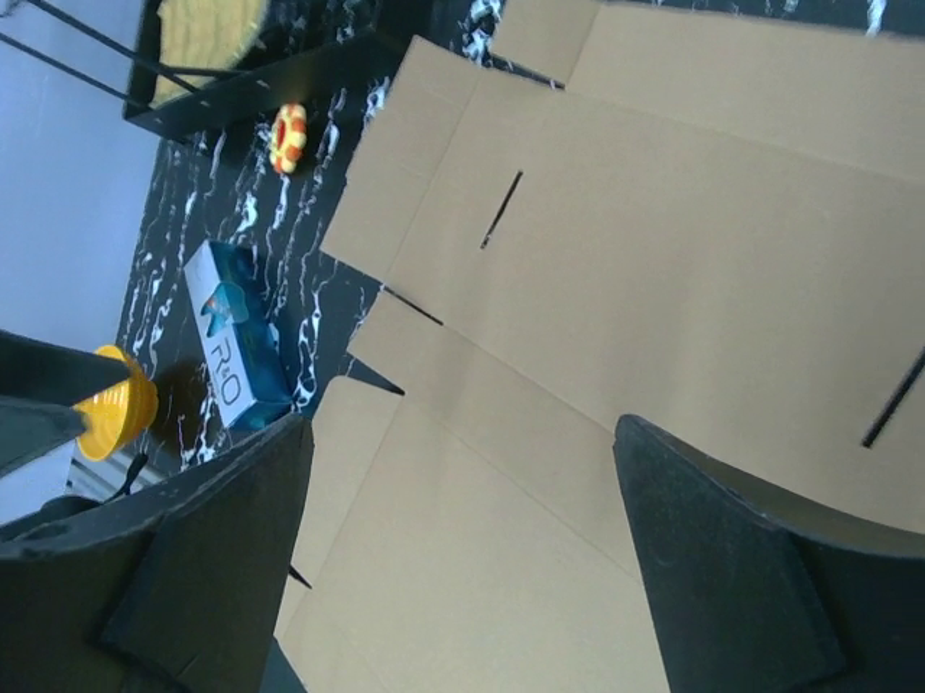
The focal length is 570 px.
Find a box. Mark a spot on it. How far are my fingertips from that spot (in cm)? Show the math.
Where the fingertips would meet: pixel (461, 426), depth ~ 14.9 cm
Box: pixel (242, 360), depth ~ 49.0 cm
Forward = object depth - fingertip depth = 49.0 - 14.9 = 34.1 cm
Right of the fingertips ~ -19.4 cm
Down from the fingertips ~ -1.3 cm
Total distance = sqrt(forward**2 + right**2 + down**2) = sqrt(34.1**2 + (-19.4)**2 + (-1.3)**2) = 39.3 cm
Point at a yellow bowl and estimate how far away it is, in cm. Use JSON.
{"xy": [117, 412], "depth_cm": 59.3}
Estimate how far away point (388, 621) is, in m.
0.406
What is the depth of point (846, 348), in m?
0.271
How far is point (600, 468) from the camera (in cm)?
33.2
